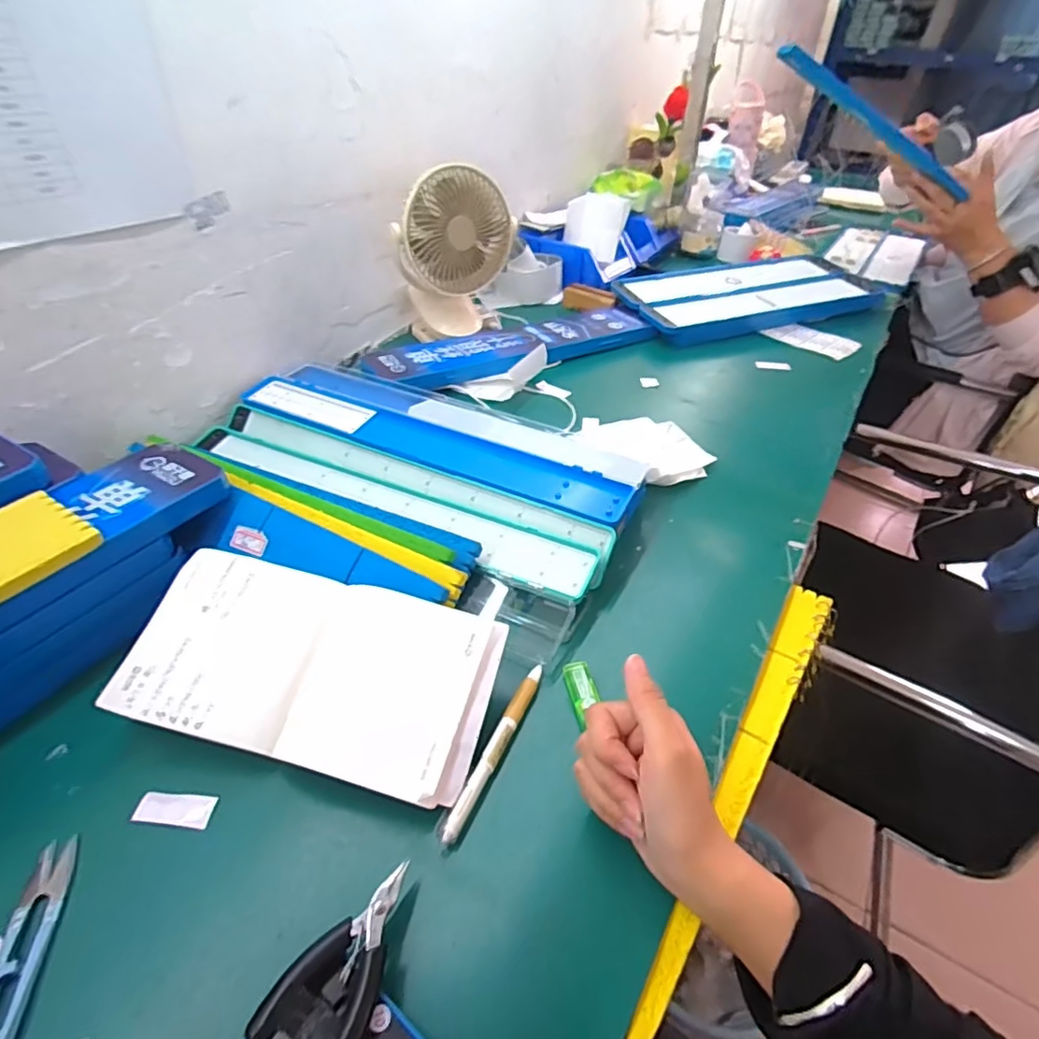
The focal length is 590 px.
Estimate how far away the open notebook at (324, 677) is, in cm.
39.9
